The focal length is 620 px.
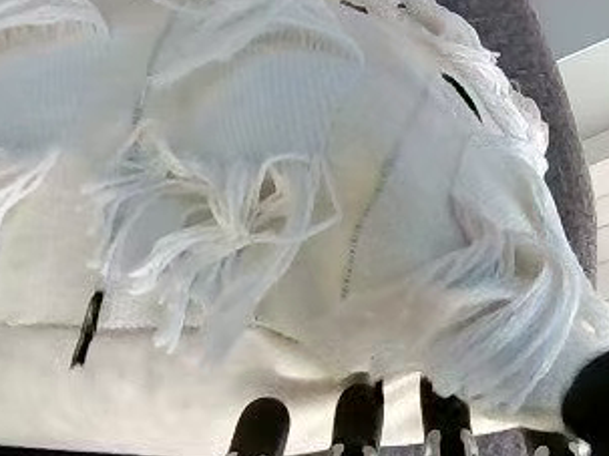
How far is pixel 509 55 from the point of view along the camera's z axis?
60.2cm

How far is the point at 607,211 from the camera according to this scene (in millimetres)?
1276

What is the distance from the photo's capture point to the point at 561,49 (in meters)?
0.797

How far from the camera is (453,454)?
117mm

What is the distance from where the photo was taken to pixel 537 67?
60.0 centimetres
